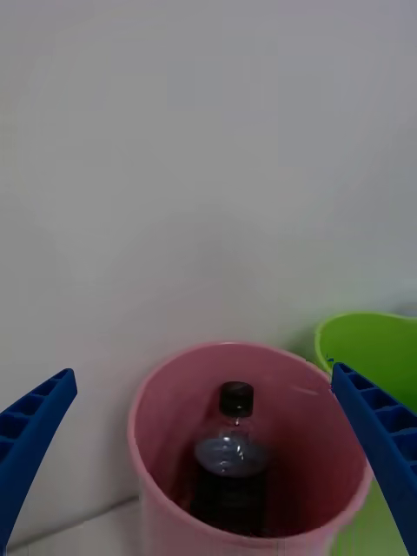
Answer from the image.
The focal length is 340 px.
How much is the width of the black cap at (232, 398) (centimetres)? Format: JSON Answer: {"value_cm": 2.9}
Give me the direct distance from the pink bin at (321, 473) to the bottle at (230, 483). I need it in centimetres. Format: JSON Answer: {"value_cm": 7.4}
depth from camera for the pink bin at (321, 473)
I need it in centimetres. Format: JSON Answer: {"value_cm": 27.6}
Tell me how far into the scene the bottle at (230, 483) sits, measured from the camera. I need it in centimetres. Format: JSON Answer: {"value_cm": 27.7}
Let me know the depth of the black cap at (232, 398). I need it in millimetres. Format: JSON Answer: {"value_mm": 296}
